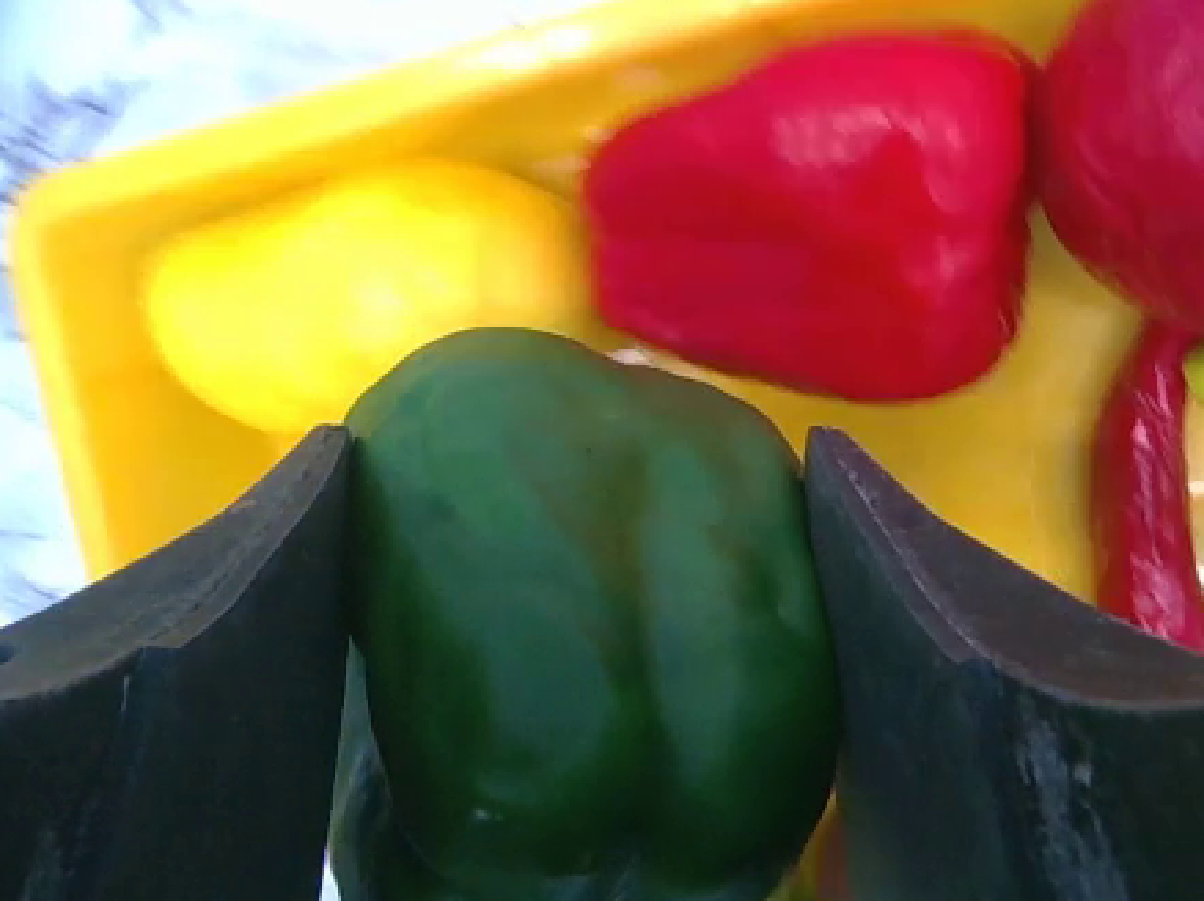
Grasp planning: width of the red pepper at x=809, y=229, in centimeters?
Approximately 8.2 centimeters.

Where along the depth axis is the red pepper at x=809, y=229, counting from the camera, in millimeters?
Approximately 185 millimeters.

